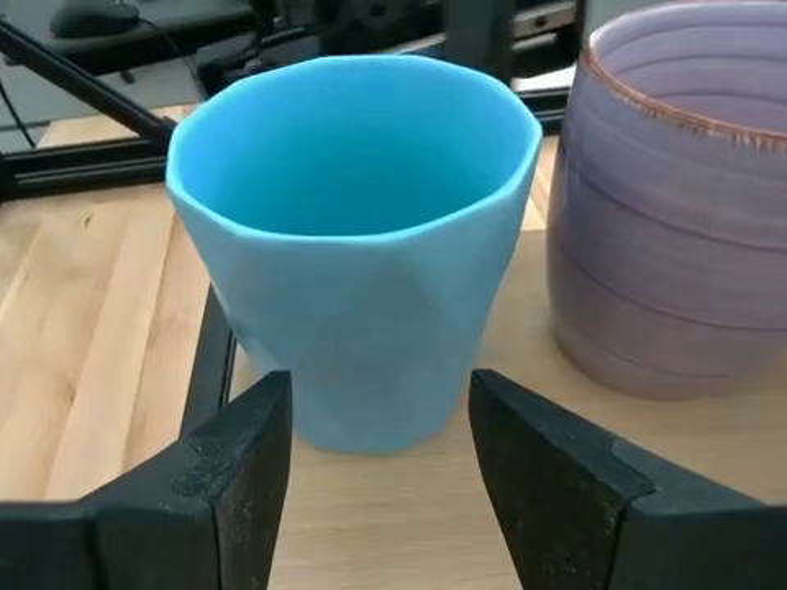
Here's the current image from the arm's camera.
Prompt: Is the ribbed purple mug at column 707, row 212 rightward of where the gripper currently is?
Response: Yes.

Prompt: How far to the left or right of where the gripper is pointing is the blue mug at column 350, row 164? Use cm.
Response: left: 0.7

Prompt: Is the blue mug at column 350, row 164 still farther away than 4 cm along the line the tool tip is pointing?
Response: Yes.

Prompt: In the gripper's own coordinates, how far up or down is the blue mug at column 350, row 164 from its approach axis? Use cm.
Response: up: 3.7

Prompt: How far do you have to raise or lower the gripper, in its own frame, to point straight at the ribbed purple mug at column 707, row 212? Use cm.
Response: up: 3.3

